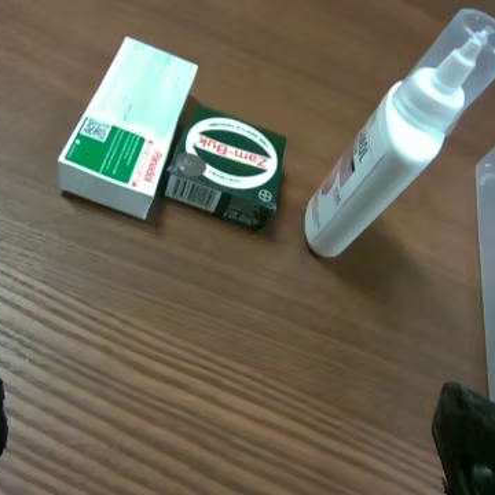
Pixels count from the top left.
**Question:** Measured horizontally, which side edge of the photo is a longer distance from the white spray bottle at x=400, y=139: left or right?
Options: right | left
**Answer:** left

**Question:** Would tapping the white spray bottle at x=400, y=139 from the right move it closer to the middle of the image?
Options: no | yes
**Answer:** yes

